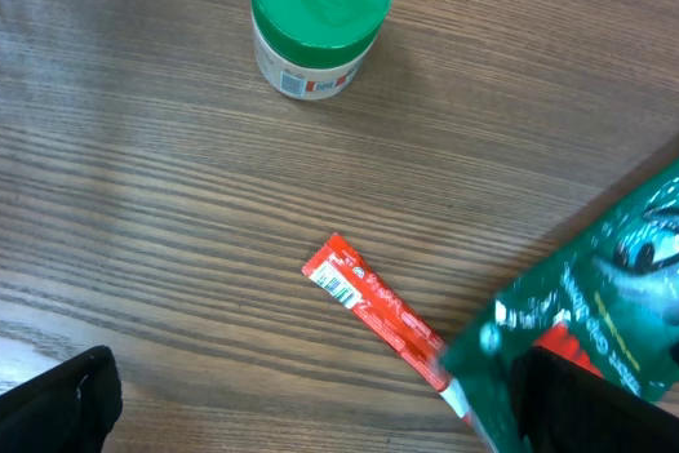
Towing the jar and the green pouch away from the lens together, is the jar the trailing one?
Yes.
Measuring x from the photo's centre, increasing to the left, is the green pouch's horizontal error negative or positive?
Negative.
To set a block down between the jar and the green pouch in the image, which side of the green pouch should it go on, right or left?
Left.
